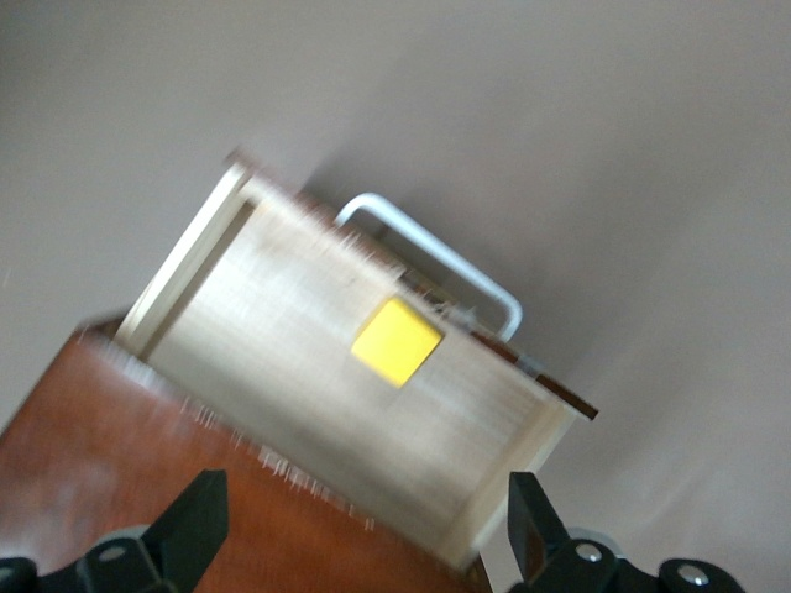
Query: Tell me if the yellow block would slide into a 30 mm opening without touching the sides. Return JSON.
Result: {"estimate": false}
